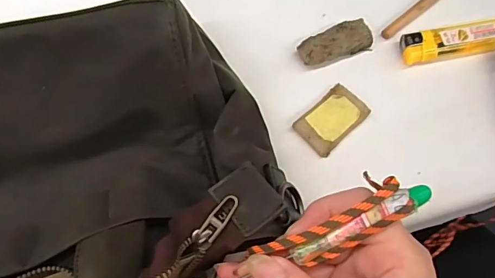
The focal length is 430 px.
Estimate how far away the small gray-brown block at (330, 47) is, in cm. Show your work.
Endpoints: (298, 57), (370, 30)
Actual span ≈ 5.5 cm
Span in the image = √((370 − 298)² + (57 − 30)²) = 77 px
Distance = focal length × actual span / span in the image = 430 × 5.5 / 77 = 30.7 cm
